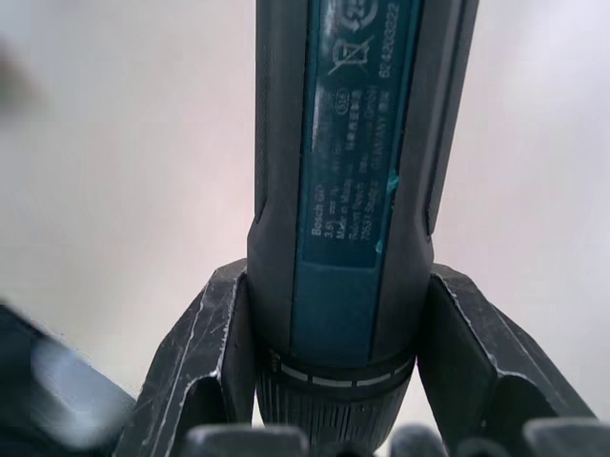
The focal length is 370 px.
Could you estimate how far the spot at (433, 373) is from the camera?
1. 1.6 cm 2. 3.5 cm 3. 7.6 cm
3
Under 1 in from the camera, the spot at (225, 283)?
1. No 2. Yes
1
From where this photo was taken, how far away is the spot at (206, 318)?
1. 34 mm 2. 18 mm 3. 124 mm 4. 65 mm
4
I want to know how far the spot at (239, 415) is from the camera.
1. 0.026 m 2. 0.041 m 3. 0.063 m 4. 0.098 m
3
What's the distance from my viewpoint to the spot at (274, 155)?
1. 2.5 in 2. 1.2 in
1
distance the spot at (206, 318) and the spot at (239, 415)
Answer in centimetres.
1.7 cm.
